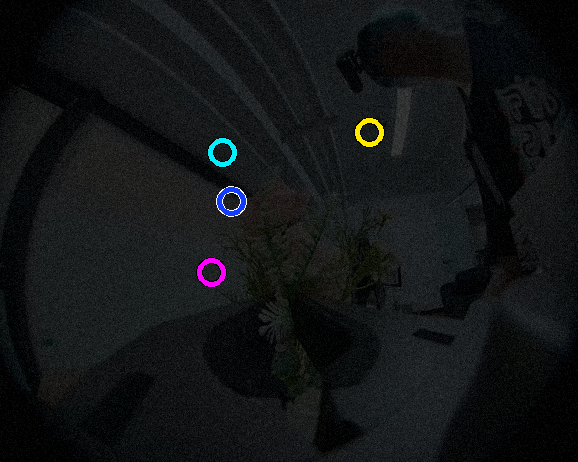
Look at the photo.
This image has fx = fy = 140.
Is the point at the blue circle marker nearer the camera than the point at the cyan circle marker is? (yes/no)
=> no
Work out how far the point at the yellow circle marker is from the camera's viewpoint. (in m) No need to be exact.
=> 2.00m
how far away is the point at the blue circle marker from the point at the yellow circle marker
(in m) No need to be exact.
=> 2.70m
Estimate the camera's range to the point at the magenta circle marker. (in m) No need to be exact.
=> 0.88m
